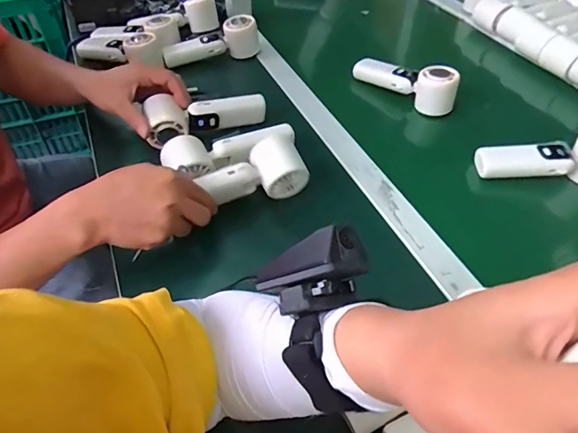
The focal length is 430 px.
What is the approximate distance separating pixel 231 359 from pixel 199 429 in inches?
1.80

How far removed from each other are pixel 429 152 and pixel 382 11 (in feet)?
1.73

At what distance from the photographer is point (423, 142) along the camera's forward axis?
70.0cm

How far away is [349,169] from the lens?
1.713 ft

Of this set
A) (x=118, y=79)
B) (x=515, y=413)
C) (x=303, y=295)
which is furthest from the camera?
(x=118, y=79)

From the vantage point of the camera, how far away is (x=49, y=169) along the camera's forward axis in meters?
0.83

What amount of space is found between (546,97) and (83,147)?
40.45 inches

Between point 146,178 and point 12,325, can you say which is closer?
point 12,325

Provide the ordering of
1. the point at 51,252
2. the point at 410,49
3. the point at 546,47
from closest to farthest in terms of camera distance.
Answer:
the point at 51,252 → the point at 546,47 → the point at 410,49

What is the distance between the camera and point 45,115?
39.11 inches

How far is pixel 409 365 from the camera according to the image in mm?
172

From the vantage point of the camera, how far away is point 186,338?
0.27 m

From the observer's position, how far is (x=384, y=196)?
0.52 metres

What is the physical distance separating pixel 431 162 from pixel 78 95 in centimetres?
55.1

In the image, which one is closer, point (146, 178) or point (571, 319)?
point (571, 319)

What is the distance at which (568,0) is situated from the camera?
82.4 centimetres

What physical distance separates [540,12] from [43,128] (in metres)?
1.10

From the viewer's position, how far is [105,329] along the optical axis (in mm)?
226

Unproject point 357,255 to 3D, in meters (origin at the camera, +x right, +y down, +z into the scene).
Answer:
(0.037, 0.021, 0.236)

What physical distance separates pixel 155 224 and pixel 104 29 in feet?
1.79

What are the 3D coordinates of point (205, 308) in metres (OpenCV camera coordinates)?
(-0.063, 0.069, 0.322)

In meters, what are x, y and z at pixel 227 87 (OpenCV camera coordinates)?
(-0.111, -0.229, 0.757)

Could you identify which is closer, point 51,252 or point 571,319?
point 571,319
